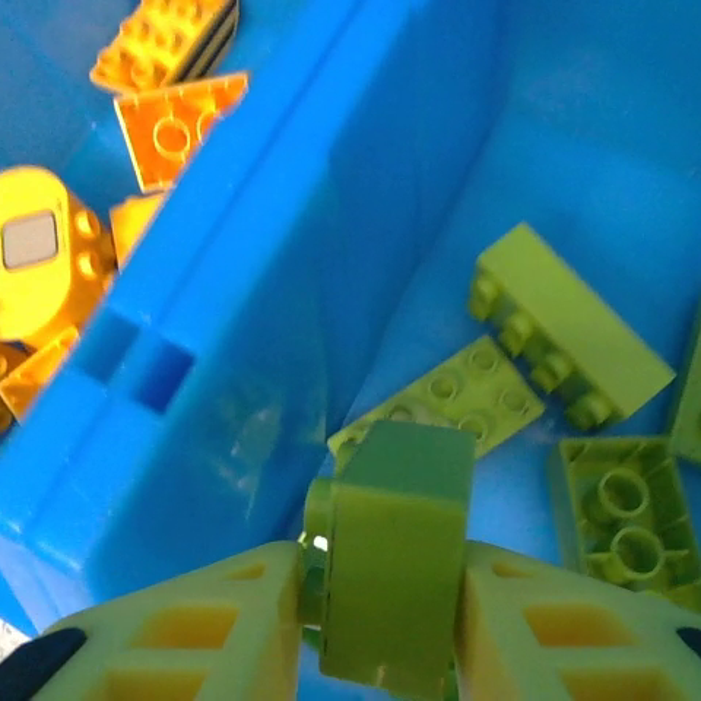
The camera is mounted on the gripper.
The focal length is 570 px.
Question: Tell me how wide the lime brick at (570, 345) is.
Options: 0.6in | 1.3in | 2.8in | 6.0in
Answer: 1.3in

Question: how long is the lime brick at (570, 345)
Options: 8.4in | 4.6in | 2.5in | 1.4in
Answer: 2.5in

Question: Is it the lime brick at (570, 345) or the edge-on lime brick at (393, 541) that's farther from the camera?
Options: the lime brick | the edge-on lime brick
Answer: the lime brick

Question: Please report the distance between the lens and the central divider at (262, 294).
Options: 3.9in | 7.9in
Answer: 3.9in

